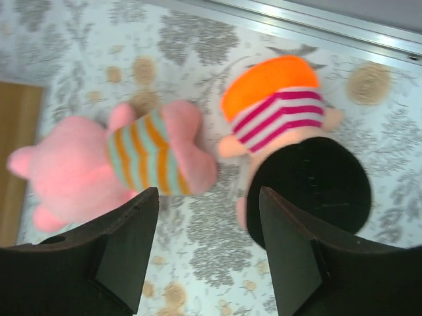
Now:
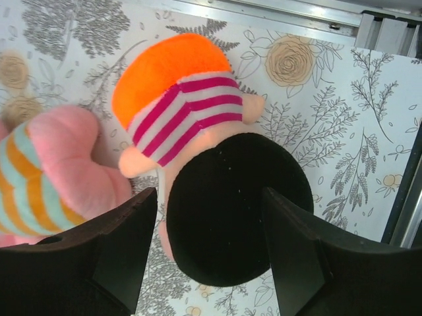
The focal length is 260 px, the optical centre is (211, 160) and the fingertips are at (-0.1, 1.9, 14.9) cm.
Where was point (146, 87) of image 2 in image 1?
[251, 92]
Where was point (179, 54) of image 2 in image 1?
[282, 70]
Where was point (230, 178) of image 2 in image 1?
[307, 169]
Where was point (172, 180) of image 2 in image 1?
[260, 163]
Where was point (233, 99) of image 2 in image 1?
[317, 110]
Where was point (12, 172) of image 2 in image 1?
[148, 143]
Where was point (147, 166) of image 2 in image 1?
[240, 151]
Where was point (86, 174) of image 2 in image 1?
[193, 152]
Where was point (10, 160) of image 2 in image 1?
[149, 134]
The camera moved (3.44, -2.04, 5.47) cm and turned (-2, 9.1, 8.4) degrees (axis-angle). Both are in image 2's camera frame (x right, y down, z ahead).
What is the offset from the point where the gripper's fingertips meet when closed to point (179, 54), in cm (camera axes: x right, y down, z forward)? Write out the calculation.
Same point in image 1: (282, 70)
Lens distortion: small
Without the rotation = (282, 70) rotated by (2, -9.1, -8.4) degrees = (226, 56)
Disparity in x = 226 − 179 = 47 px
Pixels from centre = 226 − 211 = 15 px
Depth = (focal length × move right − pixels from centre × move ahead) / disparity = (260 × 3.44 − 15 × 5.47) / 47 = (894.4 − 82.05) / 47 = 812.35 / 47 = 17.3 cm
Right of the camera ≈ -2.2 cm
Down from the camera ≈ -7.2 cm
From the fingertips = (right, down, depth) − fingertips = (-2.2, -7.2, 17.3) − (-0.1, 1.9, 14.9) = (-2.1, -9.1, 2.4) cm
Between the fingers? no
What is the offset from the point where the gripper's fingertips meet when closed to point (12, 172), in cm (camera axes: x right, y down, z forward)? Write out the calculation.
Same point in image 1: (148, 143)
Lens distortion: small
Without the rotation = (148, 143) rotated by (2, -9.1, -8.4) degrees = (99, 146)
Disparity in x = 99 − 12 = 87 px
Pixels from centre = 99 − 211 = -112 px
Depth = (focal length × move right − pixels from centre × move ahead) / disparity = (260 × 3.44 − (-112) × 5.47) / 87 = (894.4 − (-612.64)) / 87 = 1507.04 / 87 = 17.3 cm
Right of the camera ≈ -13.4 cm
Down from the camera ≈ 0.8 cm
From the fingertips = (right, down, depth) − fingertips = (-13.4, 0.8, 17.3) − (-0.1, 1.9, 14.9) = (-13.3, -1.1, 2.4) cm
Between the fingers? no
